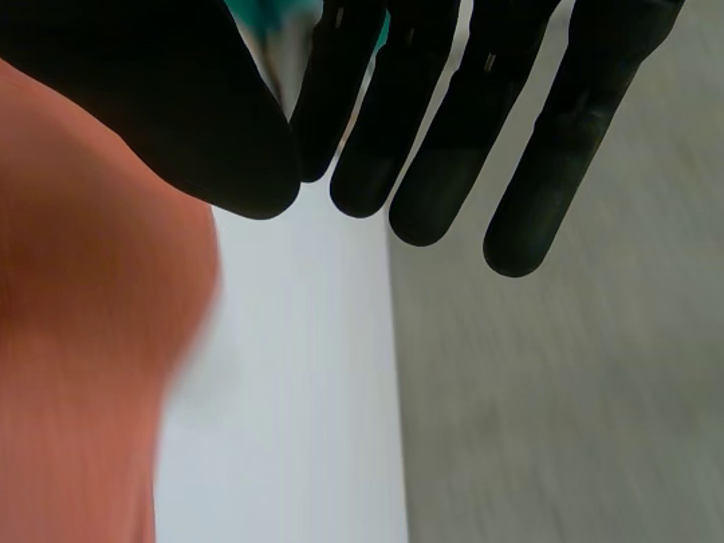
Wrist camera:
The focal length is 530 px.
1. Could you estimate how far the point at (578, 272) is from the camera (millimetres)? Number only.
658
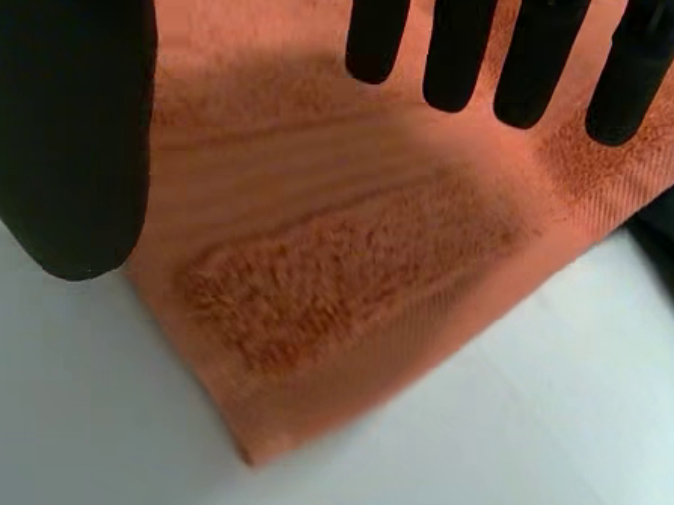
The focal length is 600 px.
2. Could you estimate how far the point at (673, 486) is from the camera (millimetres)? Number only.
175
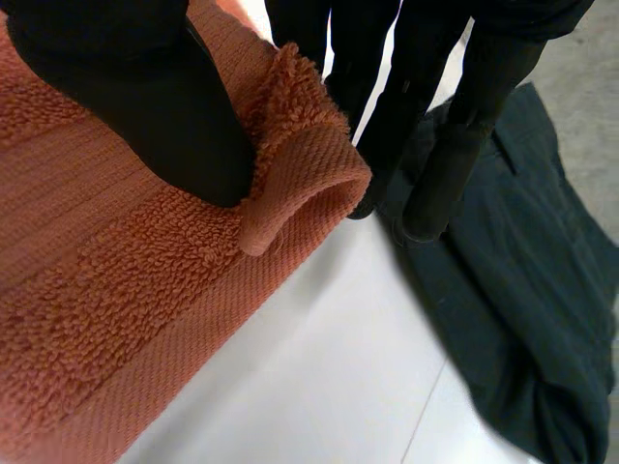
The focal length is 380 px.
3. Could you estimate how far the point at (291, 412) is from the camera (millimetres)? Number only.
161
